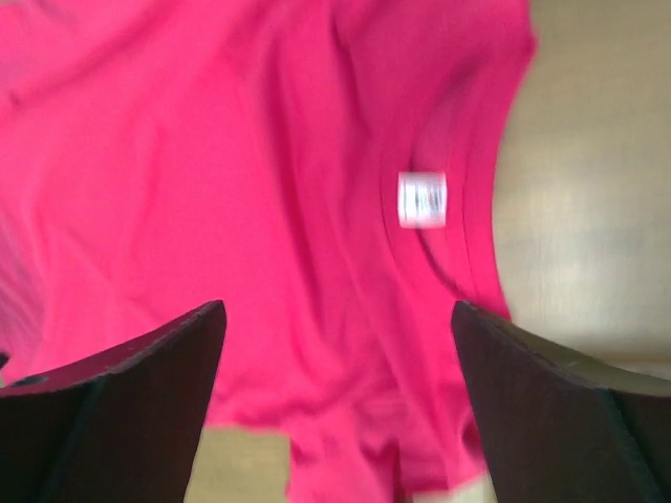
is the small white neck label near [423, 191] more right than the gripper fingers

yes

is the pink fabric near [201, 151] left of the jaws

yes

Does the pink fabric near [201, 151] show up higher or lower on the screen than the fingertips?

In the image, the pink fabric near [201, 151] appears higher than the fingertips.

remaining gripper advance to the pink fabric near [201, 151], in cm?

About 17.4 cm.

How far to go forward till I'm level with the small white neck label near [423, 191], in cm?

Something like 11.4 cm.

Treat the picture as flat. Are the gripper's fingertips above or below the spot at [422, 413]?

The gripper's fingertips appear above the spot at [422, 413] in the picture.

